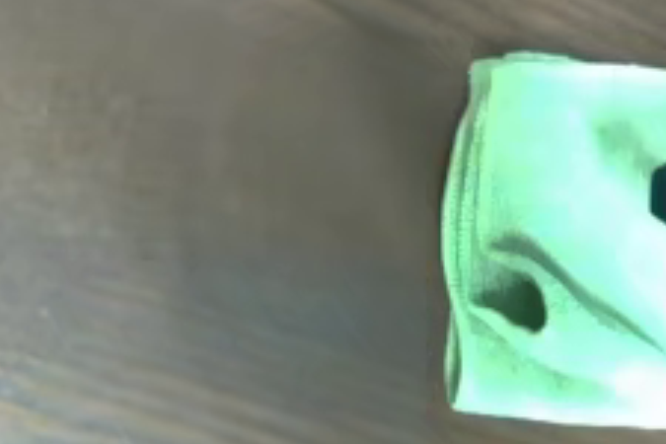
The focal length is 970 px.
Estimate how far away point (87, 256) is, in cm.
34.0
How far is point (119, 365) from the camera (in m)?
0.334
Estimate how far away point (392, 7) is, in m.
0.405
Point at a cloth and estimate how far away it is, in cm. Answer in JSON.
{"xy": [614, 330], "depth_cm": 35.7}
